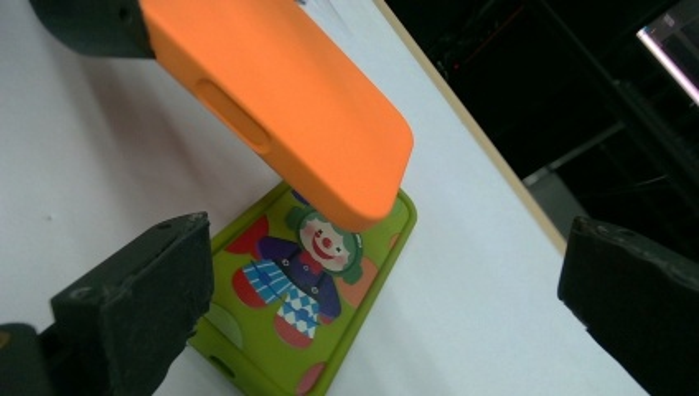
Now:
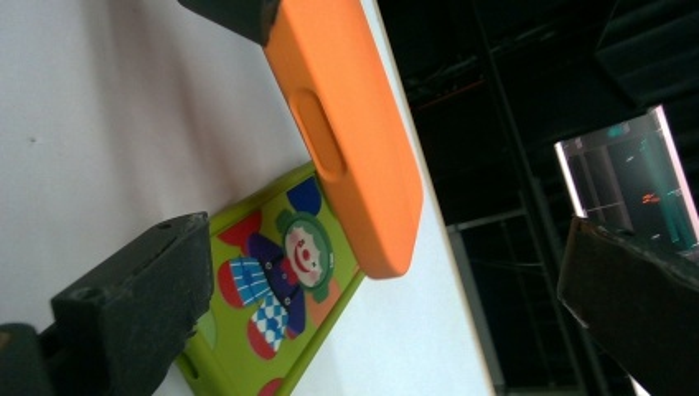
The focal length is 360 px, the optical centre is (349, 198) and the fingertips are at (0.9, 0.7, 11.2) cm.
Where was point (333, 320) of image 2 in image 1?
[374, 295]
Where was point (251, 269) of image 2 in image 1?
[267, 270]
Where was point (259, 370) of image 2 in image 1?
[297, 359]
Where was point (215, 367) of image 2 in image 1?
[246, 364]
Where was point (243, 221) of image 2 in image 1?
[249, 229]
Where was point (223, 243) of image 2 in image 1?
[231, 254]
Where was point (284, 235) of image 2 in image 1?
[297, 230]
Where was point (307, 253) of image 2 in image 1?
[328, 241]
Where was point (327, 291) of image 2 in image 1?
[360, 270]
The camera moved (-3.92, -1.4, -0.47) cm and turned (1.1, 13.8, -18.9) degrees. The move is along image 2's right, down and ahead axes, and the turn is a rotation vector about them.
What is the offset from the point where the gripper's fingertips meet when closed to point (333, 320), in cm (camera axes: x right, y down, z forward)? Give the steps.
In image 1: (374, 295)
Lens distortion: small
Without the rotation = (374, 295) rotated by (-1.1, -13.8, 18.9) degrees = (253, 293)
Shift in x = 253 - 333 = -80 px
Pixels from centre = 253 - 349 = -96 px
Depth = (focal length * move right - pixels from centre * move ahead) / shift = (360 * (-3.92) - (-96) * (-0.47)) / (-80) = (-1411.2 - 45.12) / (-80) = -1456.32 / (-80) = 18.2 cm
Right of the camera = (x - centre x) * depth / focal length = (333 - 349) * 18.2 / 360 = -0.8 cm
Down from the camera = (y - centre y) * depth / focal length = (320 - 198) * 18.2 / 360 = 6.2 cm
From the fingertips = (right, down, depth) - fingertips = (-0.8, 6.2, 18.2) - (0.9, 0.7, 11.2) = (-1.7, 5.5, 7.0) cm
Between the fingers? no
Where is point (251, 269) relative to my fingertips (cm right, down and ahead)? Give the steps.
In image 1: (267, 270)
Lens distortion: small
Without the rotation = (267, 270) rotated by (-1.1, -13.8, 18.9) degrees = (147, 236)
Shift in x = 147 - 251 = -104 px
Pixels from centre = 147 - 349 = -202 px
Depth = (focal length * move right - pixels from centre * move ahead) / shift = (360 * (-3.92) - (-202) * (-0.47)) / (-104) = (-1411.2 - 94.94) / (-104) = -1506.14 / (-104) = 14.5 cm
Right of the camera = (x - centre x) * depth / focal length = (251 - 349) * 14.5 / 360 = -3.9 cm
Down from the camera = (y - centre y) * depth / focal length = (269 - 198) * 14.5 / 360 = 2.9 cm
From the fingertips = (right, down, depth) - fingertips = (-3.9, 2.9, 14.5) - (0.9, 0.7, 11.2) = (-4.8, 2.2, 3.3) cm
Between the fingers? no
